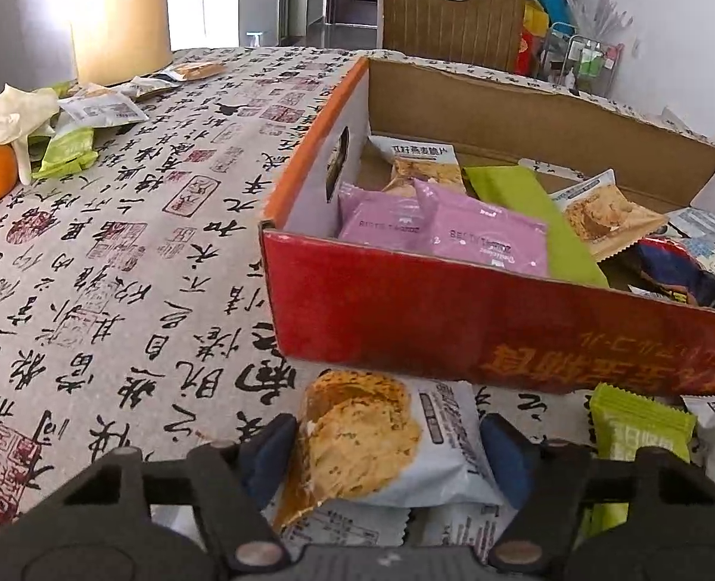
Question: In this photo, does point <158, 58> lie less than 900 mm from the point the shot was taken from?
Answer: yes

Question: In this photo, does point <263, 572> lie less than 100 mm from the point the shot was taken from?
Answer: yes

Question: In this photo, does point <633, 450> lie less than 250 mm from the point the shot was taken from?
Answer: yes

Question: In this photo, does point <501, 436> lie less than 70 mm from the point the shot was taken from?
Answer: no

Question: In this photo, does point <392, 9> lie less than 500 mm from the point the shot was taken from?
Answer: no

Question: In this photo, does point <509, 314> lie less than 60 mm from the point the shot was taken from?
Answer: no

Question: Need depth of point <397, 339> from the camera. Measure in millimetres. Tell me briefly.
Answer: 168 mm.

